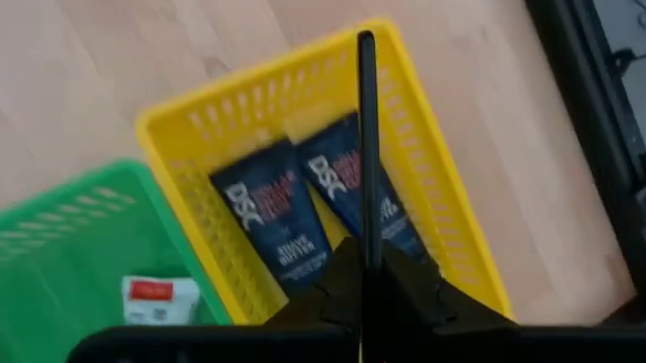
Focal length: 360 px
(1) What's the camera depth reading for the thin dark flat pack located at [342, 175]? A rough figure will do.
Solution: 0.18 meters
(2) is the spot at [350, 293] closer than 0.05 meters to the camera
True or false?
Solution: false
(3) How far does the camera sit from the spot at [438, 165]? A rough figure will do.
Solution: 0.17 meters
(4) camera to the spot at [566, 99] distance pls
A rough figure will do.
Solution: 0.25 meters
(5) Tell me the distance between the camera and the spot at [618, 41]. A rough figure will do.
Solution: 0.25 meters
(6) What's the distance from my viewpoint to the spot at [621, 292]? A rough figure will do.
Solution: 0.26 meters
